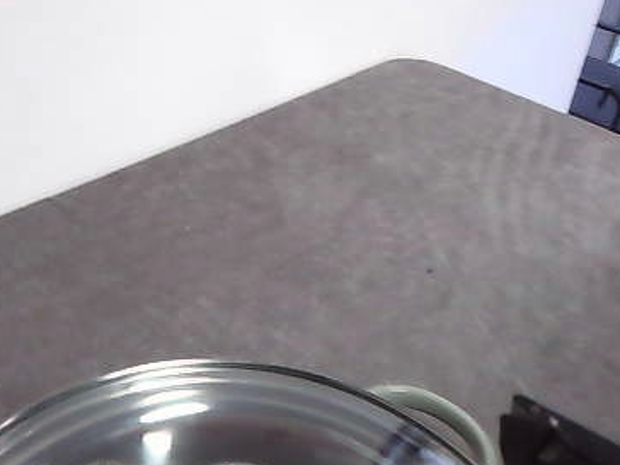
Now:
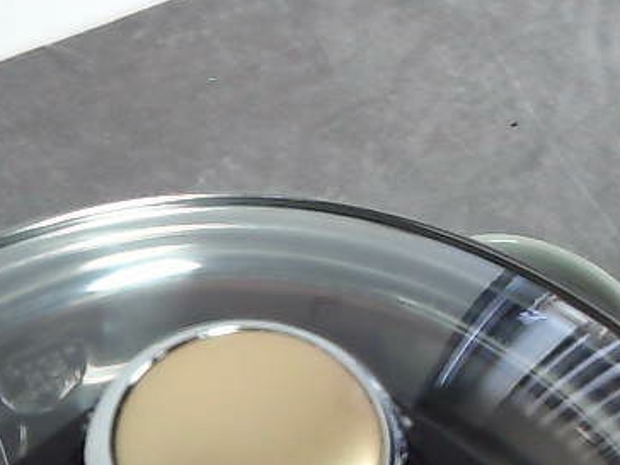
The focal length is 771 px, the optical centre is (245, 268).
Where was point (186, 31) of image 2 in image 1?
[166, 185]
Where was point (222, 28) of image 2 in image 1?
[196, 182]
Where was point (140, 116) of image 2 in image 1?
[130, 260]
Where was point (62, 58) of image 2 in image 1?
[65, 208]
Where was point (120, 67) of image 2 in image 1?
[112, 216]
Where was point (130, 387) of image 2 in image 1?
out of view
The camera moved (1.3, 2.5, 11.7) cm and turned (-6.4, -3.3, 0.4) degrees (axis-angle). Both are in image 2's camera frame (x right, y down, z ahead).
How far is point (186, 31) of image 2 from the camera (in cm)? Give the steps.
Match in image 1: (166, 185)
Lens distortion: small
With the camera's turn undone = (166, 185) rotated by (6.4, 3.3, -0.4) degrees = (209, 97)
Parallax in y = 97 − 31 = 66 px
Pixels from centre = 97 − 268 = -171 px
Depth = (focal length × move down − pixels from centre × move ahead) / parallax = (771 × 2.5 − (-171) × 11.7) / 66 = (1927.5 − (-2000.7)) / 66 = 3928.2 / 66 = 59.5 cm
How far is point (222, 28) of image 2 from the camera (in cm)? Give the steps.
Match in image 1: (196, 182)
Lens distortion: small
With the camera's turn undone = (196, 182) rotated by (6.4, 3.3, -0.4) degrees = (239, 94)
Parallax in y = 94 − 28 = 66 px
Pixels from centre = 94 − 268 = -174 px
Depth = (focal length × move down − pixels from centre × move ahead) / parallax = (771 × 2.5 − (-174) × 11.7) / 66 = (1927.5 − (-2035.8)) / 66 = 3963.3 / 66 = 60.1 cm
